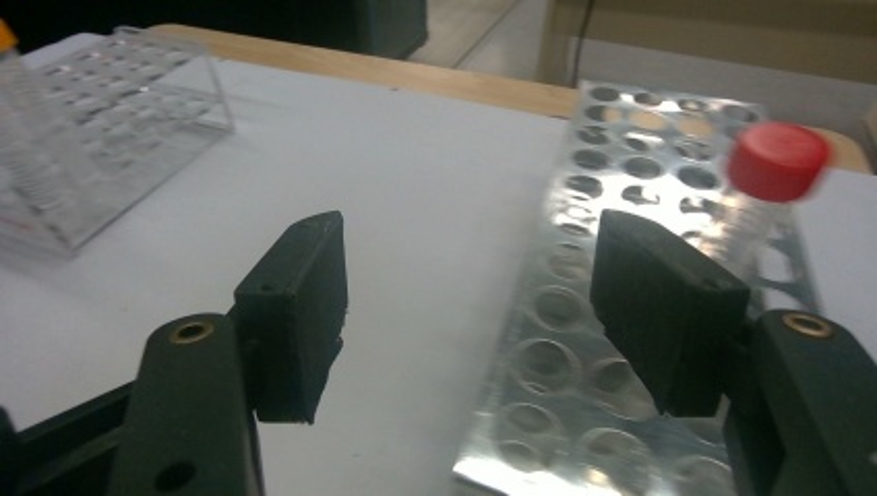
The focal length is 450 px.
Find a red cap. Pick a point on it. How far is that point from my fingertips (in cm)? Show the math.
Where the fingertips would meet: at (473, 274), depth ≈ 11.2 cm
Red cap: at (778, 160), depth ≈ 10.7 cm
Ahead = object depth − fingertip depth = 10.7 − 11.2 = -0.5 cm
Right of the fingertips ≈ 7.3 cm
Down from the fingertips ≈ -2.8 cm
Total distance = √(ahead² + right² + down²) = √((-0.5)² + 7.3² + (-2.8)²) = 7.8 cm
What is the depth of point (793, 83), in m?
1.88
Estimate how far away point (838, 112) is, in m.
1.71
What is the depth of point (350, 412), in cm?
20.3
